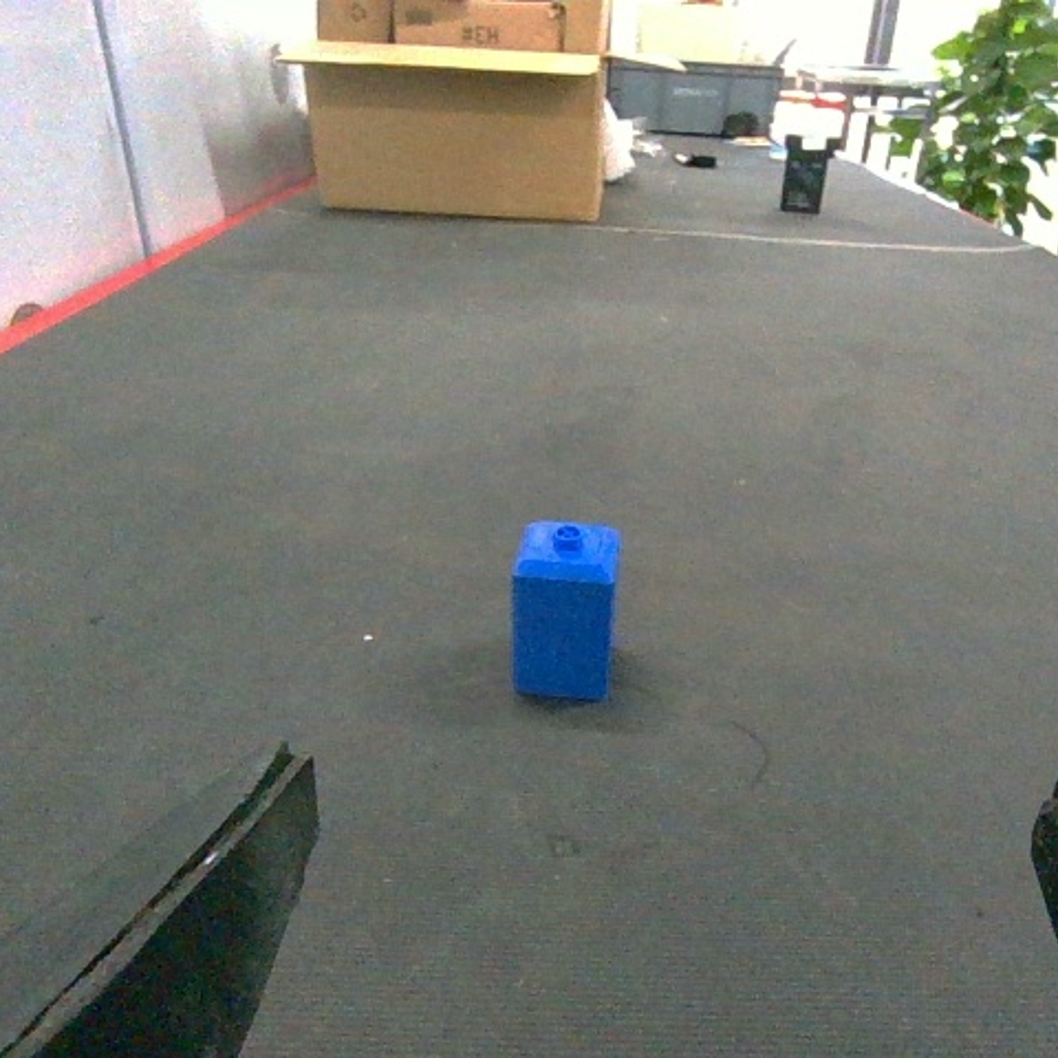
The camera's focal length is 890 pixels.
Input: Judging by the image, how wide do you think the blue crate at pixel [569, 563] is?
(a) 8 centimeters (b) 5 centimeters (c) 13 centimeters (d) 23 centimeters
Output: (b)
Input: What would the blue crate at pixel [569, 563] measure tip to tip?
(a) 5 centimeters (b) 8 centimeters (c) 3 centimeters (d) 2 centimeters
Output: (b)
